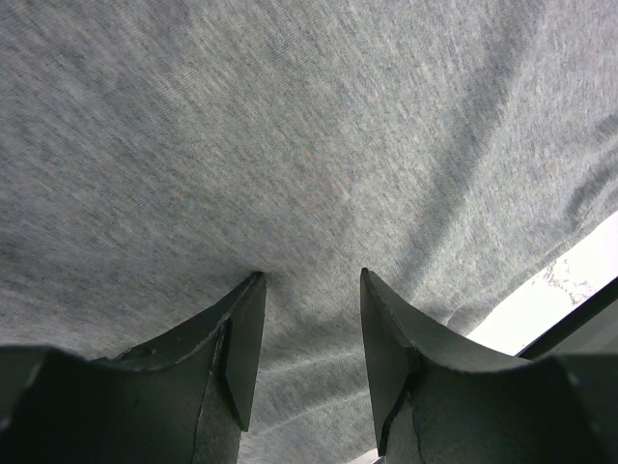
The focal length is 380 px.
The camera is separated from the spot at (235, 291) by 12 cm.
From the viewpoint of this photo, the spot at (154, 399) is 5 cm away.
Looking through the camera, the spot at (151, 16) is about 10 cm away.
